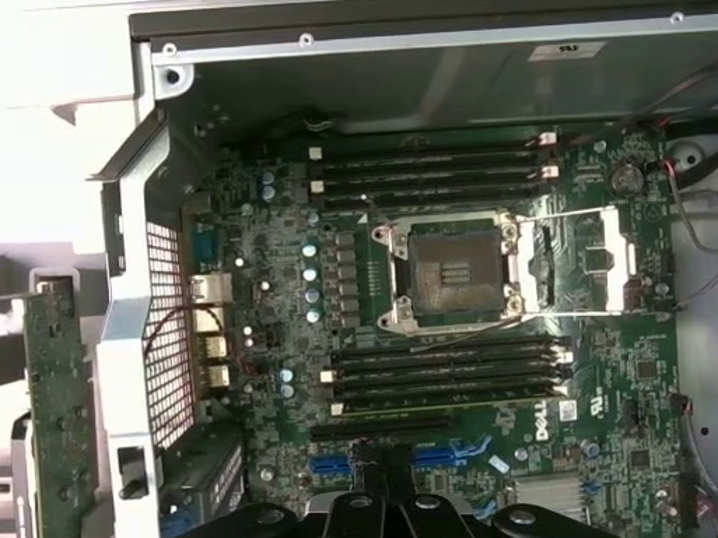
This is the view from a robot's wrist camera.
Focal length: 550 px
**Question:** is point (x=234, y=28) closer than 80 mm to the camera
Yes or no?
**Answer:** no

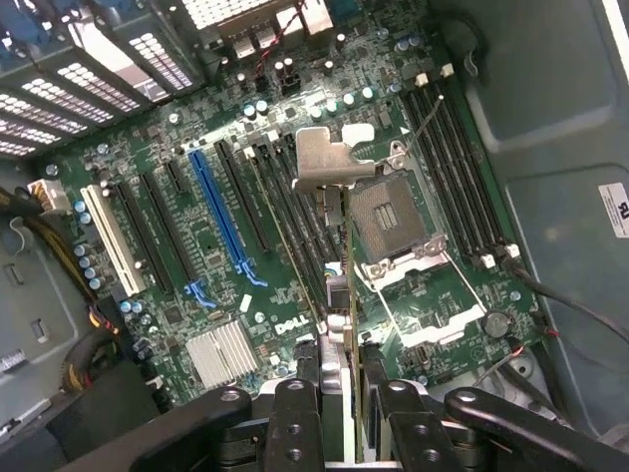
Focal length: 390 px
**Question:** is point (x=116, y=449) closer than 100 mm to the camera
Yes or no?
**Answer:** yes

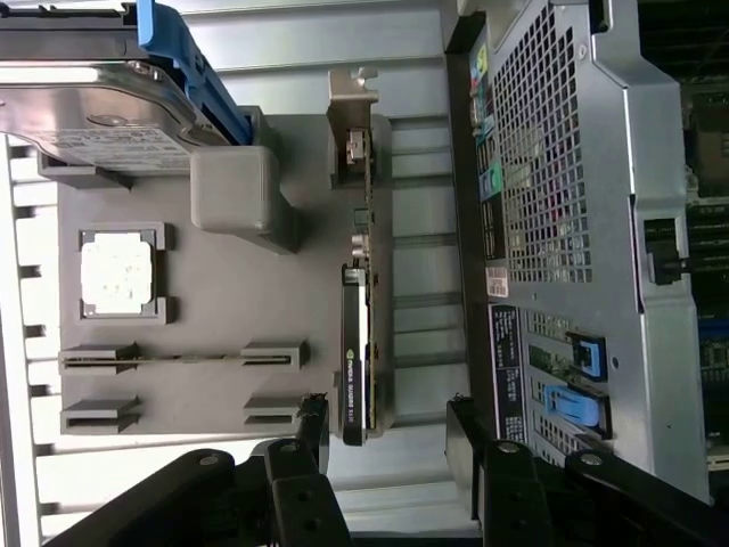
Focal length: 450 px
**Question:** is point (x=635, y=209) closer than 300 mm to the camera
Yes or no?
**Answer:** yes

